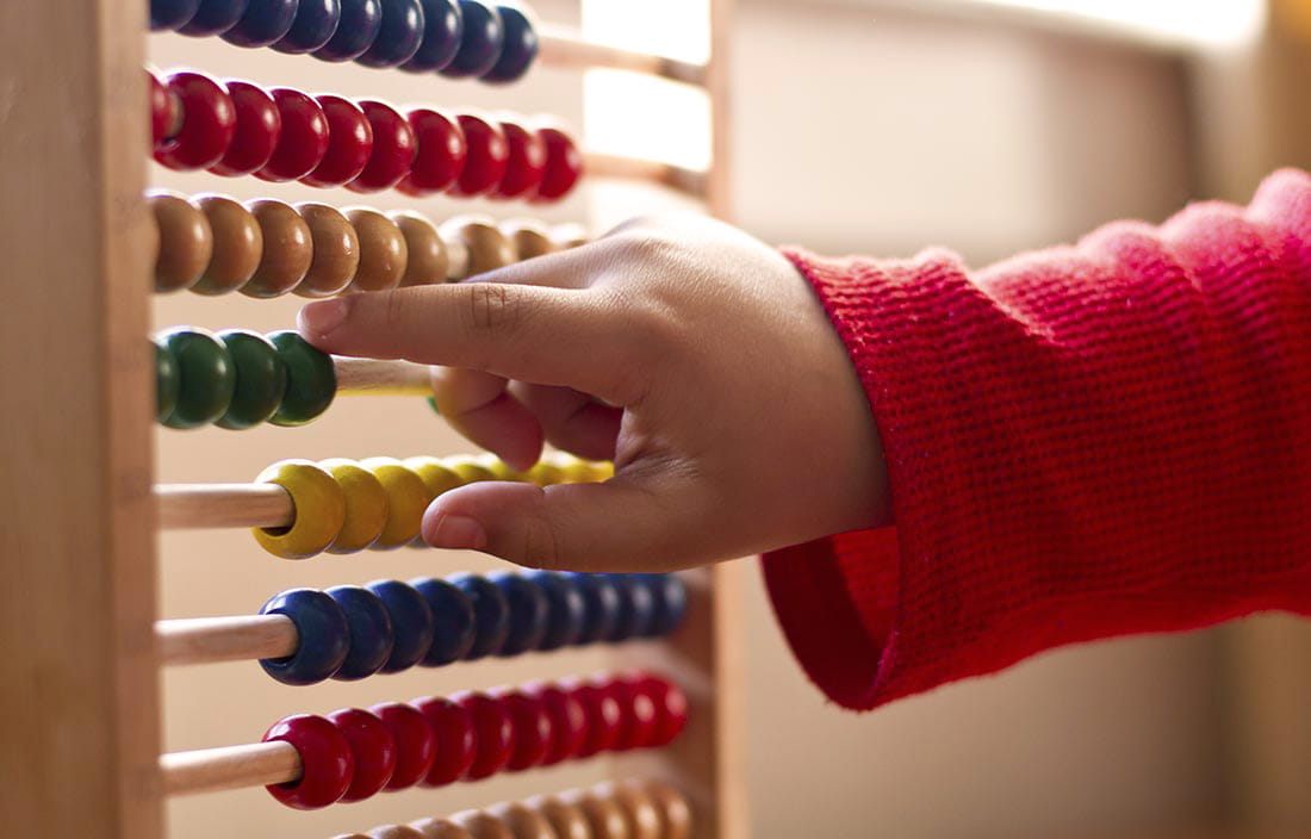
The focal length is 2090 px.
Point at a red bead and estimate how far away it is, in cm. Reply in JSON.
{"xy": [198, 123], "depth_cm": 43.3}
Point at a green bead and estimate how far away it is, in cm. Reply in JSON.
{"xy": [199, 377], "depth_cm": 43.1}
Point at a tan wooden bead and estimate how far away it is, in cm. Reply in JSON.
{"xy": [180, 241], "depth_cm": 42.0}
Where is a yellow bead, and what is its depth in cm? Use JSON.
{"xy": [309, 510], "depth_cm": 45.5}
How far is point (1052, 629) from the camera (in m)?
0.48
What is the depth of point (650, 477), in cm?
43.7
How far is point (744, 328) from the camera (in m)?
0.45
